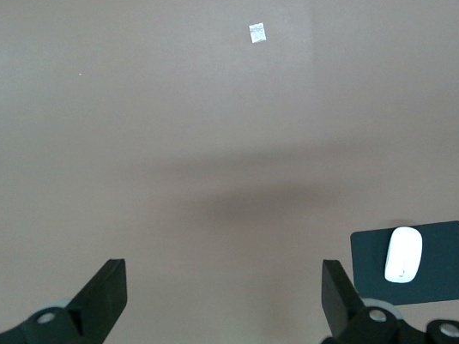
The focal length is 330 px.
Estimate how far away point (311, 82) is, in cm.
58.0
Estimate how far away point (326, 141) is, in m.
0.60
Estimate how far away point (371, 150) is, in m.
0.60
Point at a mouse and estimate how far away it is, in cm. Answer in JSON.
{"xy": [404, 254], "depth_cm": 62.0}
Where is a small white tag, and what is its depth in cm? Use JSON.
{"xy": [257, 33], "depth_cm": 56.8}
